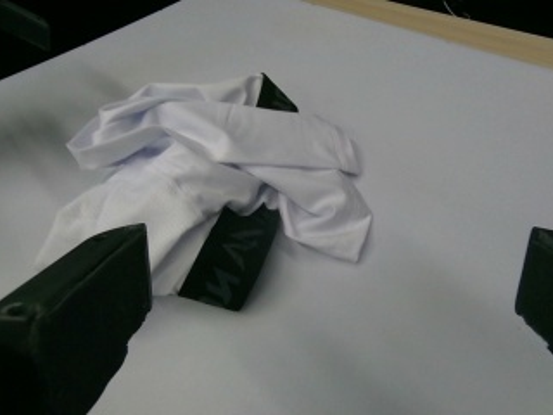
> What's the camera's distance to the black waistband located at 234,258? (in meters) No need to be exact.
Around 0.21 meters
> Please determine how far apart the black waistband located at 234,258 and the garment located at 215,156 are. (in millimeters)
Around 70 millimeters
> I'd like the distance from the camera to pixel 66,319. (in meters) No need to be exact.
Around 0.06 meters
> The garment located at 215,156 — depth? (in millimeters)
Around 242 millimeters
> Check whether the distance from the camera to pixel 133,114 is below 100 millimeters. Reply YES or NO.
NO
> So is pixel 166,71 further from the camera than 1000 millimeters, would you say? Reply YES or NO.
NO
